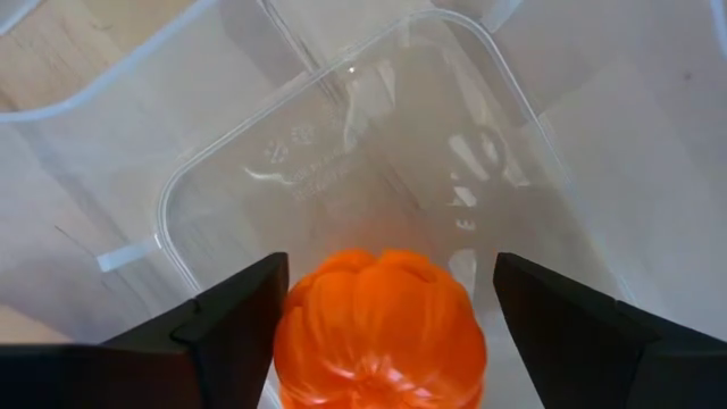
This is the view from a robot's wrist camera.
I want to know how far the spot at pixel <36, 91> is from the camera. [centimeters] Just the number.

10.7

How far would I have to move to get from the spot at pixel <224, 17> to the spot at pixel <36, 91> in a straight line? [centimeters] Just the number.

6.0

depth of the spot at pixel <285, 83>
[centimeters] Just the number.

10.9

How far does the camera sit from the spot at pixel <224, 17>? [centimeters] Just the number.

10.6

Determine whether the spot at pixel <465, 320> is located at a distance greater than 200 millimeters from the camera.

no

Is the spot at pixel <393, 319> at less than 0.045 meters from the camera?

no

